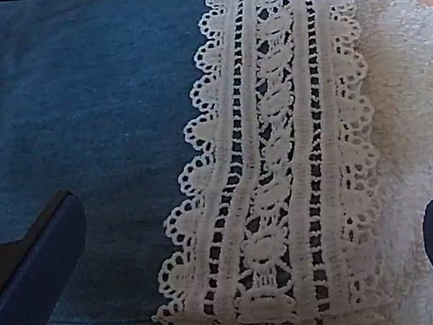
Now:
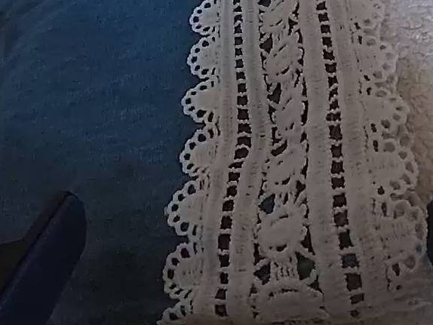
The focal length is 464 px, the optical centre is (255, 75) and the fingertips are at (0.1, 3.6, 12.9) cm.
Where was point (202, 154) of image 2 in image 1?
[199, 178]
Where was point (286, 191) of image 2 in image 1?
[270, 215]
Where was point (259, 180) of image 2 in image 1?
[247, 204]
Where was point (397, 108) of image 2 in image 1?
[369, 154]
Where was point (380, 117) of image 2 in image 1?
[354, 161]
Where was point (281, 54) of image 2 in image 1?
[274, 98]
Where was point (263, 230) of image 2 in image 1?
[249, 246]
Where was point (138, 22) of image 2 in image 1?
[145, 53]
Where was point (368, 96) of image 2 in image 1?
[345, 142]
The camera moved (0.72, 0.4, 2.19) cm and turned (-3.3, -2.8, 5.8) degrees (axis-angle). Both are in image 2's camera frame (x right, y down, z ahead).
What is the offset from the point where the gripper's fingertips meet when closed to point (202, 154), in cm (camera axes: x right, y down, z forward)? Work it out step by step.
Match in image 1: (199, 178)
Lens distortion: small
Without the rotation = (199, 178) rotated by (3.3, 2.8, -5.8) degrees = (232, 154)
Shift in x = 232 - 202 = 30 px
Pixels from centre = 232 - 255 = -23 px
Depth = (focal length × move right - pixels from centre × move ahead) / shift = (464 × 0.72 - (-23) × 2.19) / 30 = (334.08 - (-50.37)) / 30 = 384.45 / 30 = 12.8 cm
Right of the camera = (x - centre x) × depth / focal length = (202 - 255) × 12.8 / 464 = -1.5 cm
Down from the camera = (y - centre y) × depth / focal length = (154 - 75) × 12.8 / 464 = 2.2 cm
From the fingertips = (right, down, depth) - fingertips = (-1.5, 2.2, 12.8) - (0.1, 3.6, 12.9) = (-1.6, -1.4, -0.1) cm
Between the fingers? maybe
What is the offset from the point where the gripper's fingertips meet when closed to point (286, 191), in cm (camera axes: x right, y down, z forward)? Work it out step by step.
Match in image 1: (270, 215)
Lens distortion: too large to triangulate
Depth by eye ≈ 11.4 cm
Right of the camera = (x - centre x) × depth / focal length = (286 - 255) × 11.4 / 464 = 0.8 cm
Down from the camera = (y - centre y) × depth / focal length = (191 - 75) × 11.4 / 464 = 2.9 cm
From the fingertips = (right, down, depth) - fingertips = (0.8, 2.9, 11.4) - (0.1, 3.6, 12.9) = (0.7, -0.7, -1.5) cm
Between the fingers? maybe
